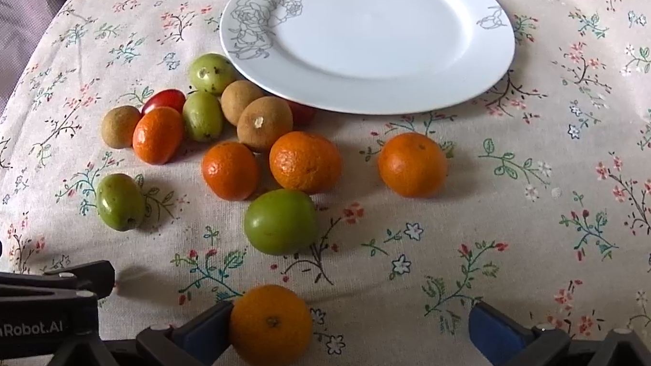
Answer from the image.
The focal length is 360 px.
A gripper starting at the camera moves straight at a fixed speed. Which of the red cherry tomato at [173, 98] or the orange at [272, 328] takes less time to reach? the orange
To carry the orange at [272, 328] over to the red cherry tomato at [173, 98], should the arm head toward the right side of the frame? no
